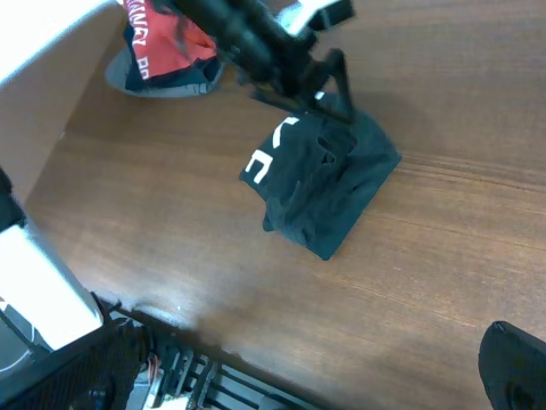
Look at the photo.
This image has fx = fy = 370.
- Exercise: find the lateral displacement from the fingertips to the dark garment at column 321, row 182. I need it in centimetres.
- Measured sideways from the fingers, the position of the dark garment at column 321, row 182 is 1.3cm right.
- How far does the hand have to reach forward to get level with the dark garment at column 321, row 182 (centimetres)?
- The remaining forward travel before the fingers are even with the dark garment at column 321, row 182 is 40.4cm.
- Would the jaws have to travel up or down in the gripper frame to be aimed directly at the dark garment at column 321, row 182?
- In the end effector's frame, pointing straight at the dark garment at column 321, row 182 requires the gripper to move down.
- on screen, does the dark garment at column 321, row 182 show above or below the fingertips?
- In the picture, the dark garment at column 321, row 182 is above the fingertips.
